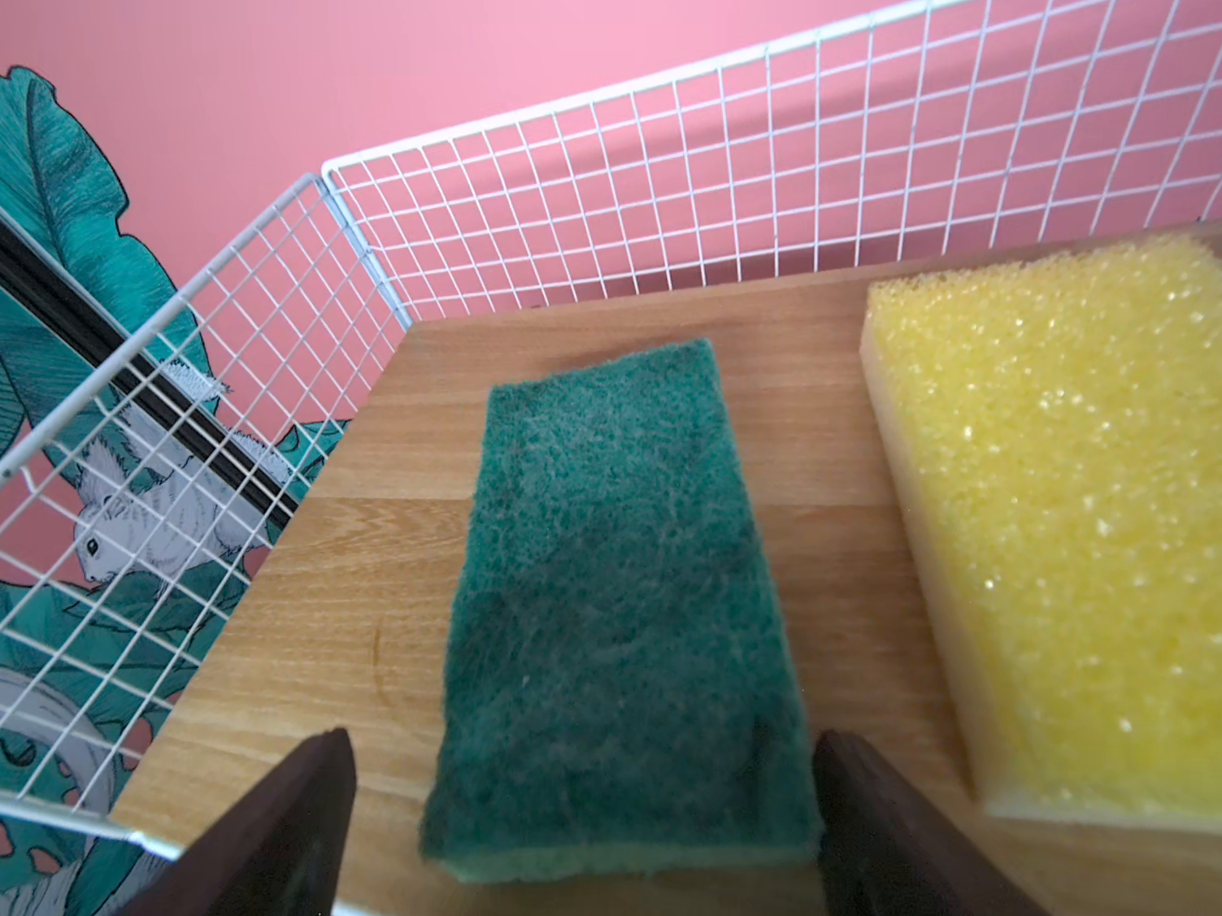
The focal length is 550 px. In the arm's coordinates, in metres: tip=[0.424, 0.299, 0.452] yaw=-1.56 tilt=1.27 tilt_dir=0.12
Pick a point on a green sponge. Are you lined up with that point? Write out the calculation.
Green sponge: at (624, 740)
Spot straight below the gripper: (579, 760)
Gap right in the image ≈ 0.008 m
Gap up in the image ≈ 0.002 m
Image right, in the arm's axes = (cos(yaw), sin(yaw)) = (cos(-1.56), sin(-1.56)) = (0.011, -1.000)
Image up, in the arm's axes = (-sin(yaw), cos(yaw)) = (1.000, 0.011)
Move = gap right · image right + gap up · image up = 0.008 · (0.011, -1.000) + 0.002 · (1.000, 0.011) = (0.002, -0.008) m
Goal = tip + move = (0.424, 0.299) + (0.002, -0.008) = (0.426, 0.291) m
Length of the move = √(0.002² + (-0.008)²) = 0.008 m
Lined up (within 0.02 m)? 0.008 < 0.02, so yes
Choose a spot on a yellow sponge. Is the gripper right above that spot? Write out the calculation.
Yellow sponge: at (1123, 436)
Spot straight below the gripper: (579, 760)
Gap right in the image ≈ 0.104 m
Gap up in the image ≈ 0.042 m
Image right, in the arm's axes = (cos(yaw), sin(yaw)) = (cos(-1.56), sin(-1.56)) = (0.011, -1.000)
Image up, in the arm's axes = (-sin(yaw), cos(yaw)) = (1.000, 0.011)
Move = gap right · image right + gap up · image up = 0.104 · (0.011, -1.000) + 0.042 · (1.000, 0.011) = (0.043, -0.104) m
Goal = tip + move = (0.424, 0.299) + (0.043, -0.104) = (0.467, 0.195) m
Length of the move = √(0.043² + (-0.104)²) = 0.113 m
Lined up (within 0.02 m)? 0.113 ≥ 0.02, so no
